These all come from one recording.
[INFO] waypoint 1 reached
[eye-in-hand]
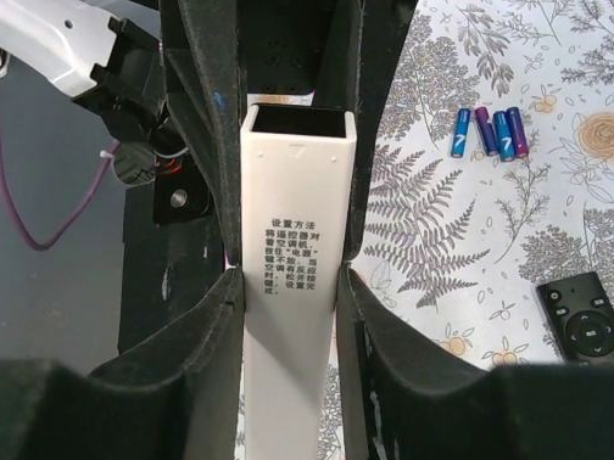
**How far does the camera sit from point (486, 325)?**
14.0 in

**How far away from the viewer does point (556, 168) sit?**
14.6 in

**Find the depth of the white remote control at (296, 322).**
5.8 in

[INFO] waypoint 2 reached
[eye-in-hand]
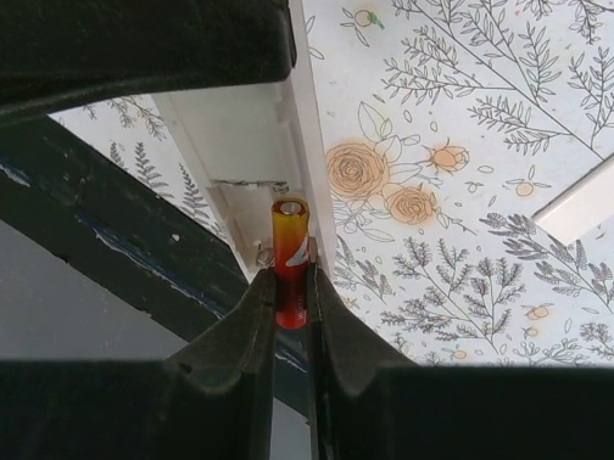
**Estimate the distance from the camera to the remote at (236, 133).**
3.8 in

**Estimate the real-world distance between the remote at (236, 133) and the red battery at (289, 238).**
1.5 in

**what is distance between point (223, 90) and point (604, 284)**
11.8 in

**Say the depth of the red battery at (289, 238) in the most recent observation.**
5.0 in

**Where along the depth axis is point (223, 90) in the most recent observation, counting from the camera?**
3.4 in

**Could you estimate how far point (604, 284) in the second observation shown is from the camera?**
11.9 in

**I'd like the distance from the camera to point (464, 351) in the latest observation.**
14.2 in

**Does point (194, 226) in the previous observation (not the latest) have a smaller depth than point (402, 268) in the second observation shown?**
no

